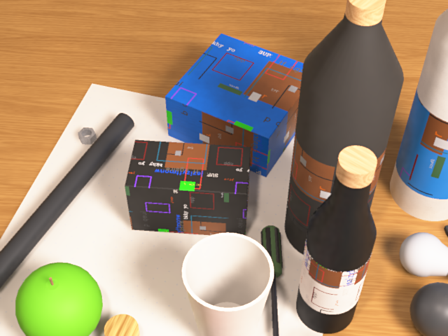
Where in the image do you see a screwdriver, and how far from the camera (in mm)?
(275,252), 760 mm

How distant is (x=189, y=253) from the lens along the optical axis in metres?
0.657

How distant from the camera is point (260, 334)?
0.720 m

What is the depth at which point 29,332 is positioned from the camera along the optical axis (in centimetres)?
66.9

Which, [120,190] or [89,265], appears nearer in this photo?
[89,265]

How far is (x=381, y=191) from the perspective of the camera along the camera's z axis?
0.842 m

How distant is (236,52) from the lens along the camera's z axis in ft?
2.934

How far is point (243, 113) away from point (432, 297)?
29.2 centimetres

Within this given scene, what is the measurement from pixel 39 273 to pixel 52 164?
212 mm

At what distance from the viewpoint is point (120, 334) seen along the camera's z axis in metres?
0.694

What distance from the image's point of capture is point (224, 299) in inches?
28.96

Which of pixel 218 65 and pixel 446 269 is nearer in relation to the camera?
pixel 446 269

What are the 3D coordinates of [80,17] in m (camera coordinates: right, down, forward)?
(-0.209, -0.219, 1.050)

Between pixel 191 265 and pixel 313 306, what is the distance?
126 mm

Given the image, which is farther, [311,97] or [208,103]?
[208,103]

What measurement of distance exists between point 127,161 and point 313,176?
0.274 m

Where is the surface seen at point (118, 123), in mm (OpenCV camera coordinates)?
(-128, -54, 874)

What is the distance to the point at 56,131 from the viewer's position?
902mm

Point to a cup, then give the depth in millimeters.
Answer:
(227, 283), 719 millimeters
